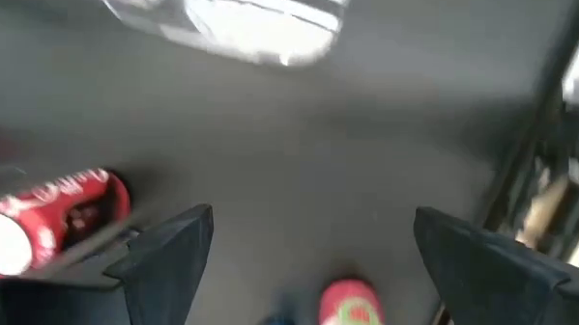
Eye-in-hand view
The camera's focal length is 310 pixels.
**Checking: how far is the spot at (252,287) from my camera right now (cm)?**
The spot at (252,287) sits about 39.9 cm away.

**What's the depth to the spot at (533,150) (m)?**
The camera is 0.271 m from the spot at (533,150).

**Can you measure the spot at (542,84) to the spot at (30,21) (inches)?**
~20.9 in

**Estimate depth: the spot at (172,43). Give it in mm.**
319 mm, roughly.

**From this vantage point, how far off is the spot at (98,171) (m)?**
Its depth is about 0.349 m.

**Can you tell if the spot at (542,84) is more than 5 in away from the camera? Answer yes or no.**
yes

